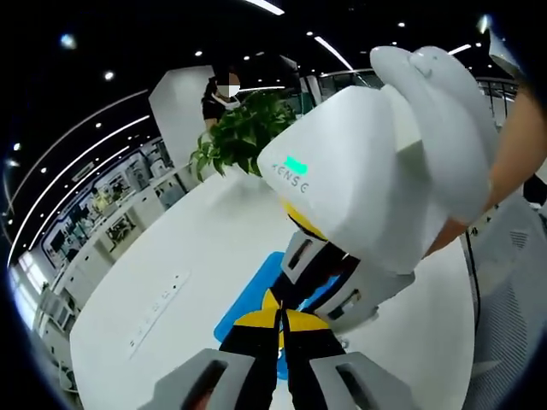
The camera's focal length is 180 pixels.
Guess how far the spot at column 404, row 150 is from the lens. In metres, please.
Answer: approximately 0.034 metres
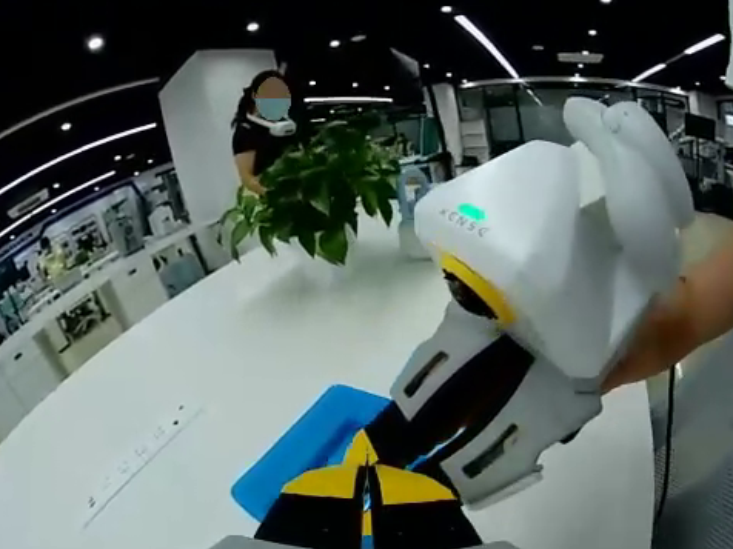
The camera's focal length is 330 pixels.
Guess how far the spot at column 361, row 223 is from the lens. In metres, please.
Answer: approximately 1.145 metres
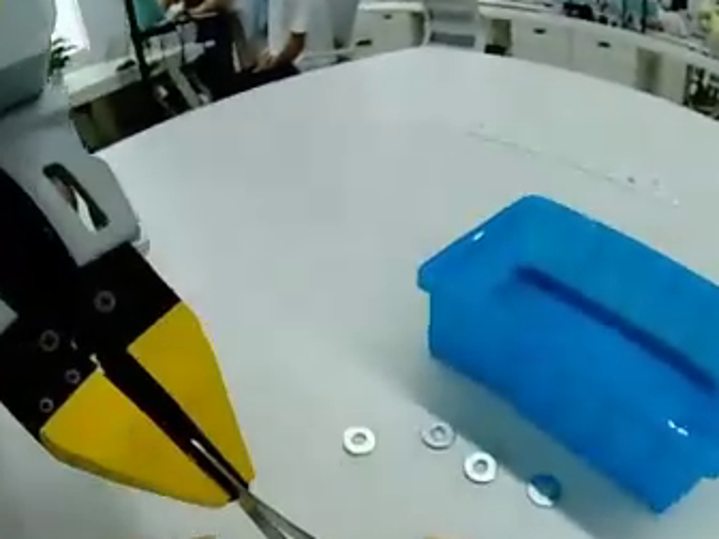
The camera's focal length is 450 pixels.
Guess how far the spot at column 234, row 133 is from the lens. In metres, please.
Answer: approximately 0.590 metres
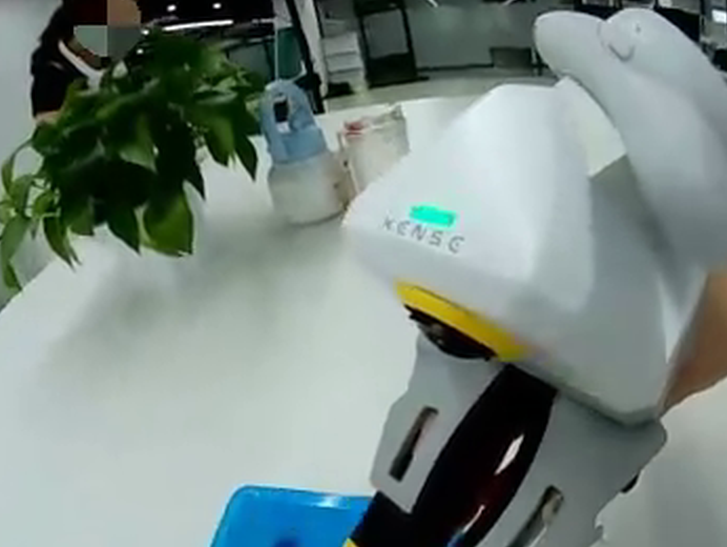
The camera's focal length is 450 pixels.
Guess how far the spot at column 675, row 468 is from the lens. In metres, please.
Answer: approximately 0.213 metres
